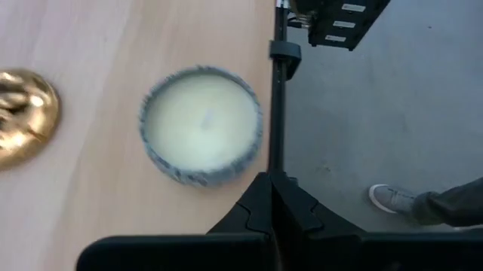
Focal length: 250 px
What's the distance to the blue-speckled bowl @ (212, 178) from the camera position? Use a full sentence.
Measured from the camera, the blue-speckled bowl @ (212, 178) is 11.8 centimeters away.

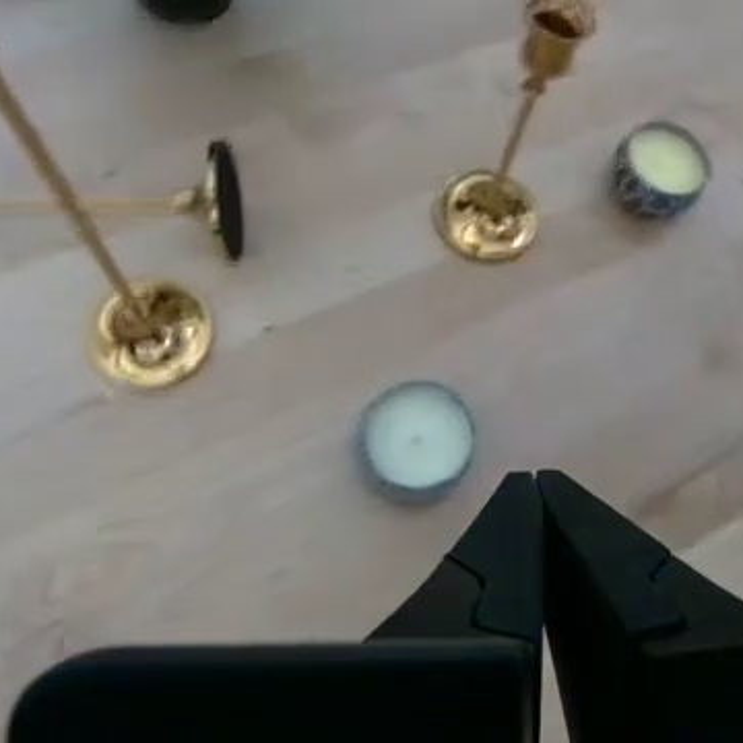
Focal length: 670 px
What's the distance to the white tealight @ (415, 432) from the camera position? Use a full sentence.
Measured from the camera, the white tealight @ (415, 432) is 35.4 centimeters away.

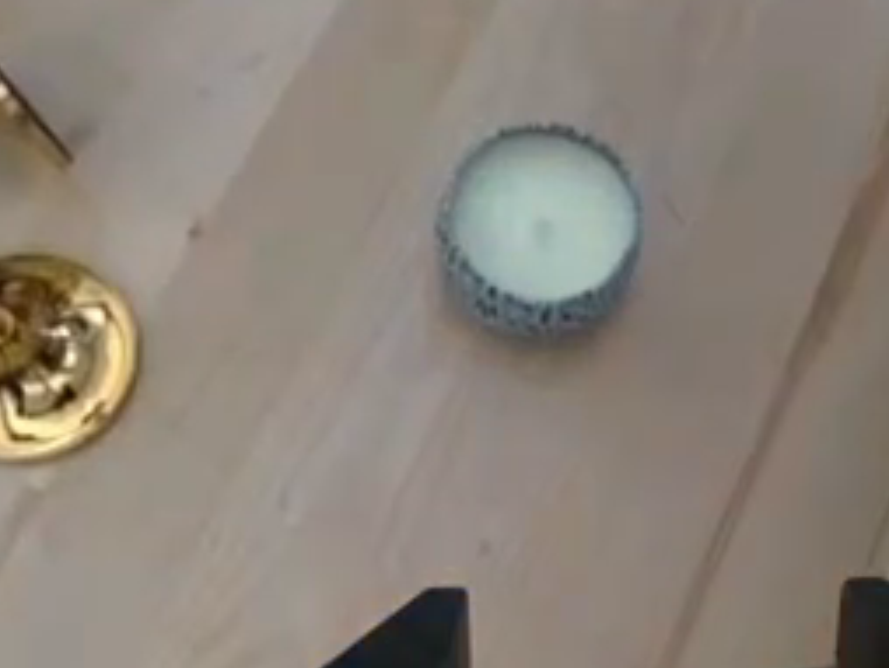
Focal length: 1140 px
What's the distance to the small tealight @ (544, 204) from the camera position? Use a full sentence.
Measured from the camera, the small tealight @ (544, 204) is 34.2 centimeters away.

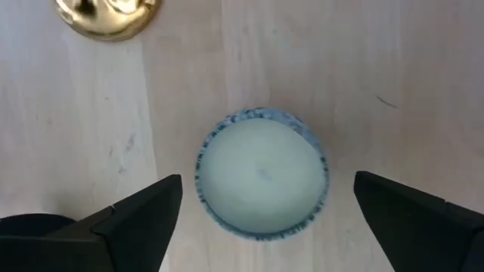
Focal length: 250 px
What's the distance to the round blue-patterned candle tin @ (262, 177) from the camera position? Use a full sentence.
Measured from the camera, the round blue-patterned candle tin @ (262, 177) is 11.1 centimeters away.

